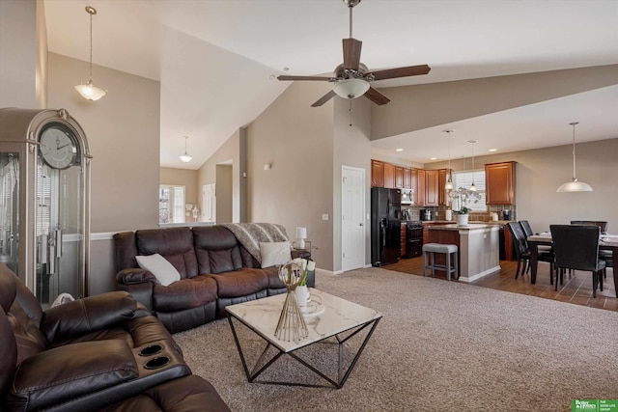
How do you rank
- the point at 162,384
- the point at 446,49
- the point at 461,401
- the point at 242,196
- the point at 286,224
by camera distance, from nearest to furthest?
the point at 162,384 → the point at 461,401 → the point at 446,49 → the point at 286,224 → the point at 242,196

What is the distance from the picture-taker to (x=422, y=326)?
292cm

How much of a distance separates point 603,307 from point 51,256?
6.14m

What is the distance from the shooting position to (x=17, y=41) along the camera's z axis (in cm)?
257

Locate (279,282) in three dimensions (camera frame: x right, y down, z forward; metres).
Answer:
(-0.36, 0.93, 3.42)

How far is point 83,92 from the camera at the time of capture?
11.9ft

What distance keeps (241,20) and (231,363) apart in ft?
11.1

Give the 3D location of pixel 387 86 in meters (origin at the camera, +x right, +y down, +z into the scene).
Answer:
(1.51, -2.30, 5.40)

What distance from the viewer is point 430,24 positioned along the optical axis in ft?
9.01

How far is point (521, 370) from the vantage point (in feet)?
6.99

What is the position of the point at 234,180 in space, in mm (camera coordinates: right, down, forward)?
(-1997, -670, 7488)

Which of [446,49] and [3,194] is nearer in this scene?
[3,194]

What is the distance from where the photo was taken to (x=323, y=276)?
200 inches

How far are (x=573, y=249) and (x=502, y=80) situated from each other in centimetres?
260

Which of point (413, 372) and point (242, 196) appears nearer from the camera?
point (413, 372)

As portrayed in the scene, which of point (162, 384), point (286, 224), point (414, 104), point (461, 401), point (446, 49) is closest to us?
point (162, 384)

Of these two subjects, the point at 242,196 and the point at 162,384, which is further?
the point at 242,196

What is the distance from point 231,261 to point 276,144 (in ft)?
11.4

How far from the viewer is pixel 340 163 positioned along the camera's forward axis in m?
5.30

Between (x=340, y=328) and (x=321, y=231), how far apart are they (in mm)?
3556

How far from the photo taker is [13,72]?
255 centimetres

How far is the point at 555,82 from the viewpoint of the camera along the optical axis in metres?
3.54

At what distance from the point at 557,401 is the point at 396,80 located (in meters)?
4.73
